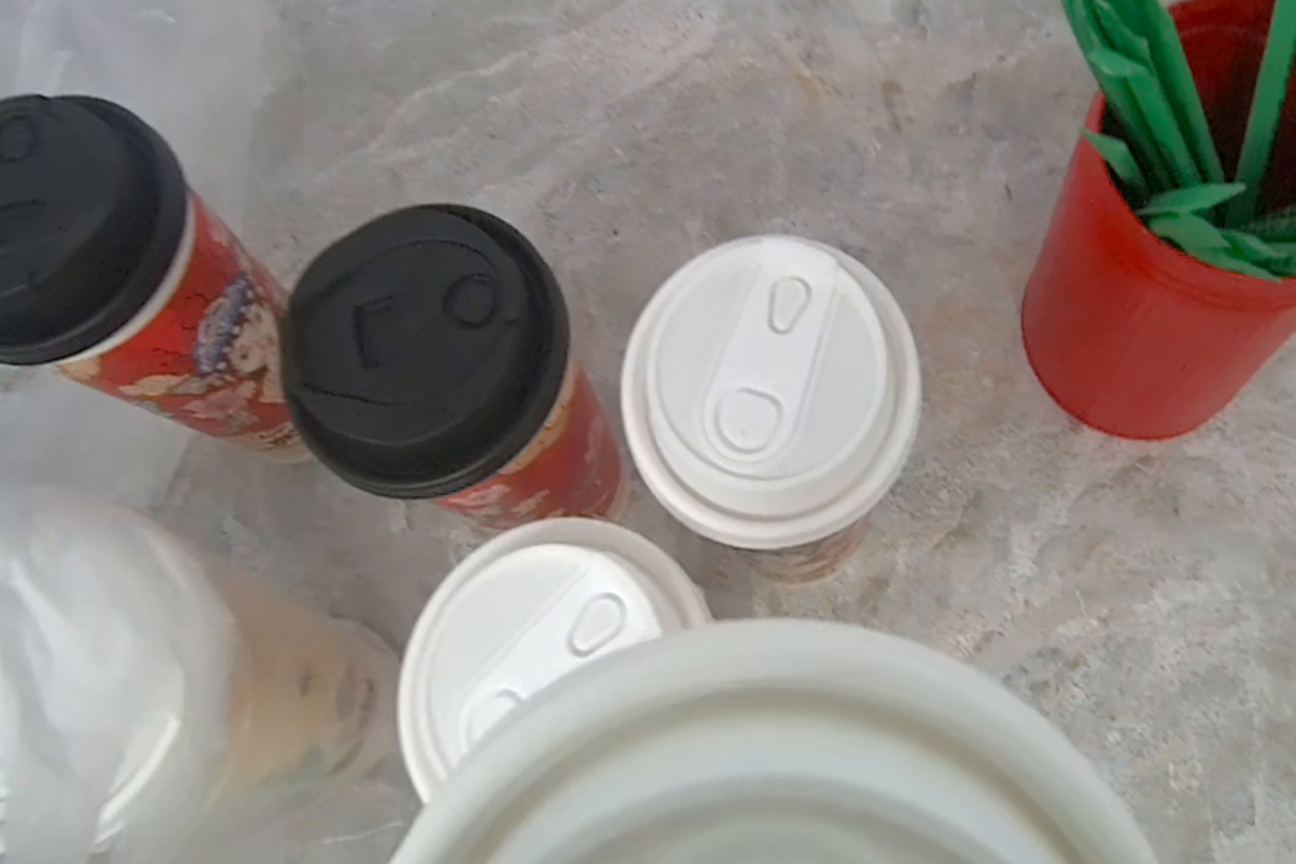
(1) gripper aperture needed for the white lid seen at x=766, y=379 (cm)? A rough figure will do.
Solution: Around 9cm across.
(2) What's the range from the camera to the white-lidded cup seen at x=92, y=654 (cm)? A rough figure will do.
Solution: The white-lidded cup seen at x=92, y=654 sits about 29cm away.
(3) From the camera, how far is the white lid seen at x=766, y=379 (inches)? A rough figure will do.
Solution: Roughly 12in from the viewpoint.
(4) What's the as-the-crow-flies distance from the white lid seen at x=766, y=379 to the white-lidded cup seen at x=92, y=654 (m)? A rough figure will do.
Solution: 0.20m or so.
